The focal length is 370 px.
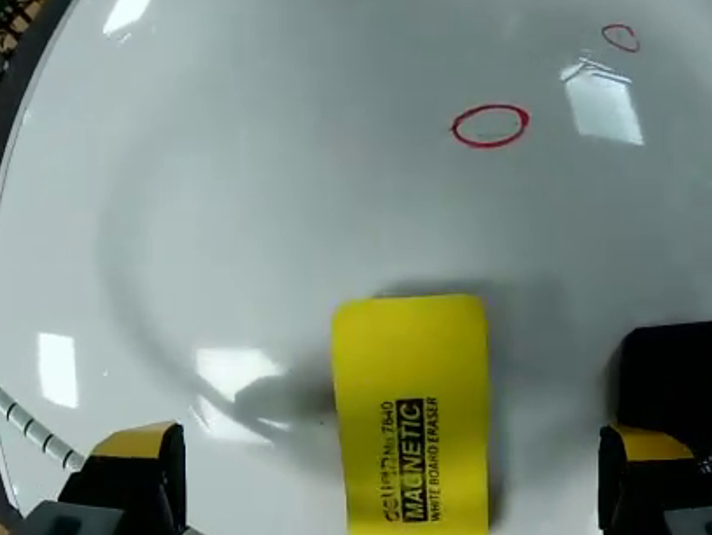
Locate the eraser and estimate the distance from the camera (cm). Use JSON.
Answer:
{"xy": [413, 437], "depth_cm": 10.6}

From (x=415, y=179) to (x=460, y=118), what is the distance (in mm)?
36

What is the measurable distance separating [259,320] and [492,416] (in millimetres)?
101

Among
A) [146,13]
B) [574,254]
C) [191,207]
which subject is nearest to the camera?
[574,254]

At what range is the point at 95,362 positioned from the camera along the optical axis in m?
0.154

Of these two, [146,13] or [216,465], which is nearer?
[216,465]

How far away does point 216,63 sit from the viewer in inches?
6.63

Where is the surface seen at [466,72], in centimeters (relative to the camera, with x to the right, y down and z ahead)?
(5.0, -9.2, 15.0)

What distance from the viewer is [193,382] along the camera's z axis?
146 millimetres

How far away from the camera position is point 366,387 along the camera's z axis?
0.111m

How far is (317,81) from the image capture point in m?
0.158

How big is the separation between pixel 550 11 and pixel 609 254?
143mm

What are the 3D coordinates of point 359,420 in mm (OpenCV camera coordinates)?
(0, 48, 110)

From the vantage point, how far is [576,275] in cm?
13.2

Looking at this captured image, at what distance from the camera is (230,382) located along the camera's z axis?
0.144 meters

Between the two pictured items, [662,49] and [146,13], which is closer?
[662,49]

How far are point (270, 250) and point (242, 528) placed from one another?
5.09 inches

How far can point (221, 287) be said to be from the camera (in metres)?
0.150
